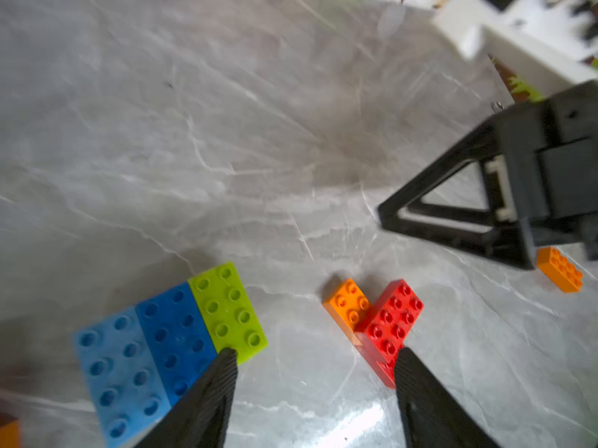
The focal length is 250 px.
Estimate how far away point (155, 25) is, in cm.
27.5
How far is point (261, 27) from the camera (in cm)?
33.3
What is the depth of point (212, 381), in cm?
7.6
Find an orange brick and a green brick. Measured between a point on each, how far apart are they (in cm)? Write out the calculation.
Orange brick: pixel (345, 305), depth ≈ 22.6 cm
Green brick: pixel (236, 332), depth ≈ 17.3 cm
Gap in the image plane ≈ 8.2 cm
Depth gap = 22.6 − 17.3 = 5.3 cm
Total distance = √(gap in the image plane² + depth gap²) = √(8.2² + 5.3²) = 9.8 cm
